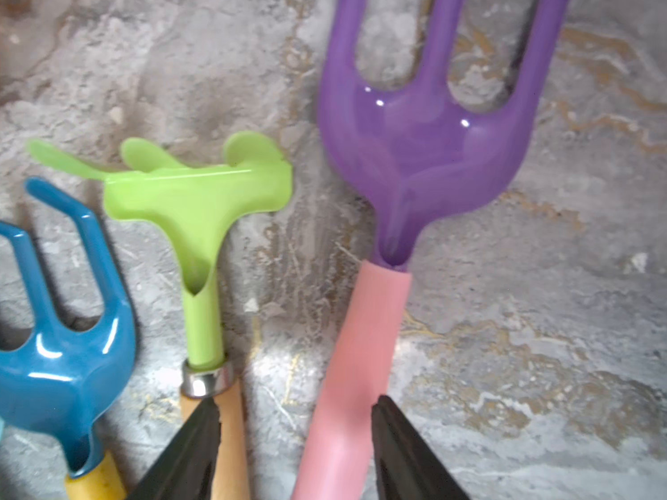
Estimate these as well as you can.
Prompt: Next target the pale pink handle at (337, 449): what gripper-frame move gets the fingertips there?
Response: 1.4 cm right, 2.5 cm down and 0.5 cm forward in the gripper frame.

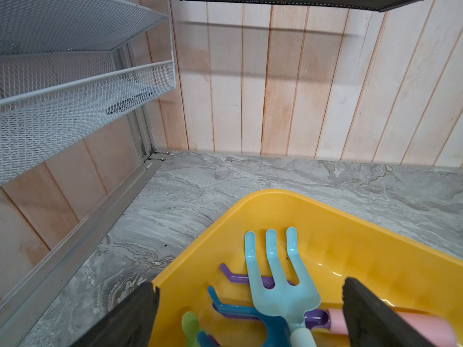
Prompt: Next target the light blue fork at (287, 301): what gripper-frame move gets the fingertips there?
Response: 3.5 cm right, 8.9 cm down and 4.9 cm forward in the gripper frame.

